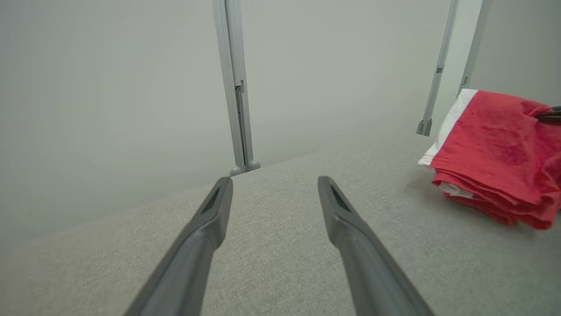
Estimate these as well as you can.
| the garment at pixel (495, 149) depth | 25.8 cm |
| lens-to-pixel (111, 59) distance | 45.2 cm |
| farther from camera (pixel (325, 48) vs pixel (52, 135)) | Pixel (325, 48) |
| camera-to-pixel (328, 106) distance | 81.0 cm |
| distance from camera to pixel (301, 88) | 72.4 cm |
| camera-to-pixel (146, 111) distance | 52.2 cm |
